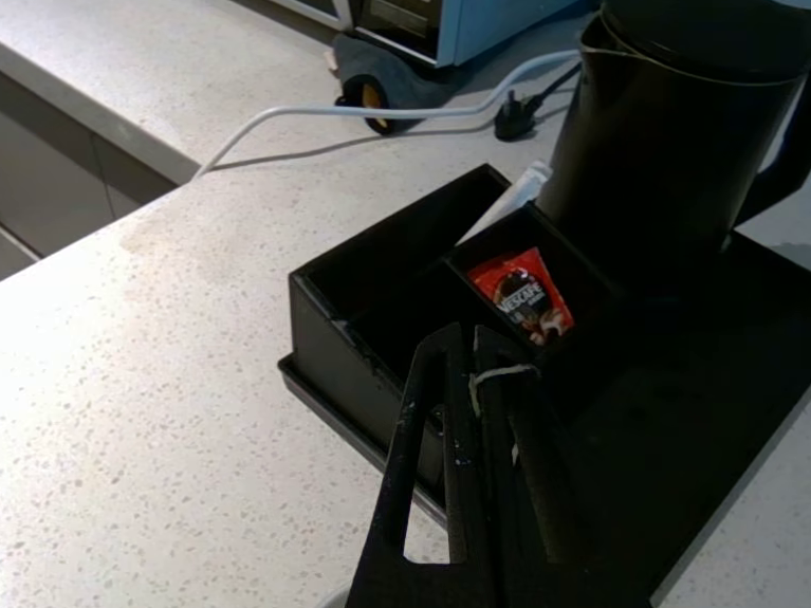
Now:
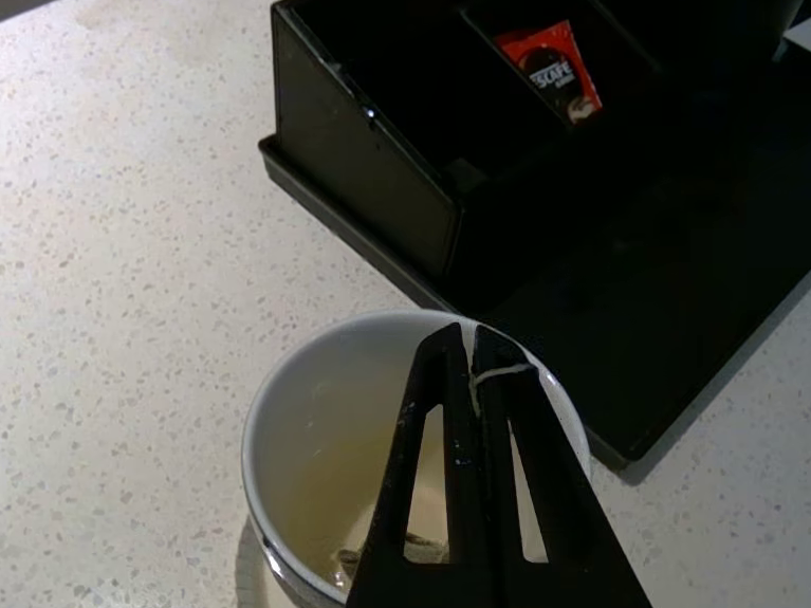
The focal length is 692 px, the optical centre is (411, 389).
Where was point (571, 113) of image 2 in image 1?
[543, 324]
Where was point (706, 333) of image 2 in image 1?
[669, 519]
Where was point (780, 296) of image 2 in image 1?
[732, 481]
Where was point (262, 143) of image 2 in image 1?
[281, 362]
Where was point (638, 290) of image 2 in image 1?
[607, 480]
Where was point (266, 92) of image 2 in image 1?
[283, 305]
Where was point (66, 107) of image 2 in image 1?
[113, 330]
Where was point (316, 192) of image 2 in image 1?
[328, 407]
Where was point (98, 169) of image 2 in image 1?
[142, 388]
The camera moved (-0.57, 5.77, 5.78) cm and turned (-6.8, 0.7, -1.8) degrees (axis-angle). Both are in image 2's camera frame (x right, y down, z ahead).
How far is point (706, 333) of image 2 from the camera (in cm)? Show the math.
Match in image 1: (669, 519)
Lens distortion: small
Corrected for the turn = (669, 519) rotated by (6.8, -0.7, 1.8) degrees = (653, 443)
Disparity in y = 443 - 333 = 110 px
Pixels from centre = 443 - 389 = 54 px
Depth = (focal length * move down - pixels from centre * move ahead) / disparity = (692 * 5.77 - 54 * 5.78) / 110 = (3992.84 - 312.12) / 110 = 3680.72 / 110 = 33.5 cm
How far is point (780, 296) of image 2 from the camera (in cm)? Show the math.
Match in image 1: (732, 481)
Lens distortion: small
Corrected for the turn = (732, 481) rotated by (6.8, -0.7, 1.8) degrees = (717, 408)
Disparity in y = 408 - 296 = 112 px
Pixels from centre = 408 - 389 = 19 px
Depth = (focal length * move down - pixels from centre * move ahead) / disparity = (692 * 5.77 - 19 * 5.78) / 112 = (3992.84 - 109.82) / 112 = 3883.02 / 112 = 34.7 cm
